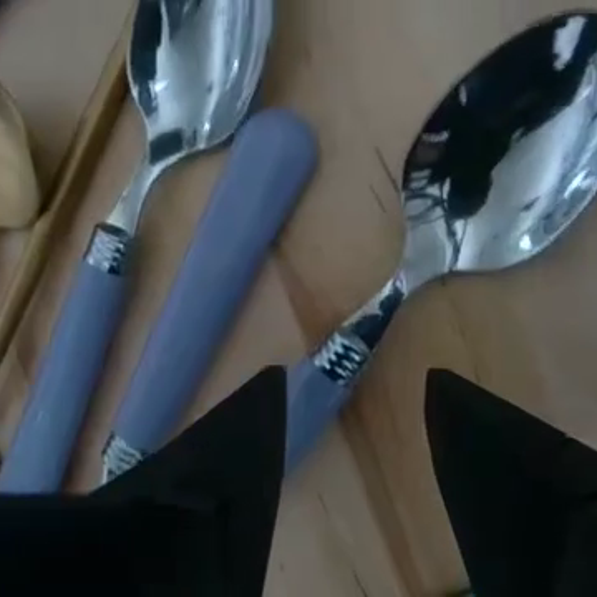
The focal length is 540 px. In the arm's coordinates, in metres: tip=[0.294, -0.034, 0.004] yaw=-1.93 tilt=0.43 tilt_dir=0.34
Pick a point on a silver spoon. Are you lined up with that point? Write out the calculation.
Silver spoon: at (523, 141)
Where the gripper would land: (380, 383)
Offset right in the image: about 0.029 m
Offset up in the image: about 0.050 m
Image right, in the arm's axes = (cos(yaw), sin(yaw)) = (cos(-1.93), sin(-1.93)) = (-0.352, -0.936)
Image up, in the arm's axes = (-sin(yaw), cos(yaw)) = (0.936, -0.352)
Move = offset right * image right + offset up * image up = 0.029 * (-0.352, -0.936) + 0.050 * (0.936, -0.352) = (0.037, -0.045) m
New position = tip + move = (0.294, -0.034) + (0.037, -0.045) = (0.331, -0.079) m
Length of the move = sqrt(0.037^2 + (-0.045)^2) = 0.058 m
Lined up (within 0.02 m)? 0.058 >= 0.02, so no
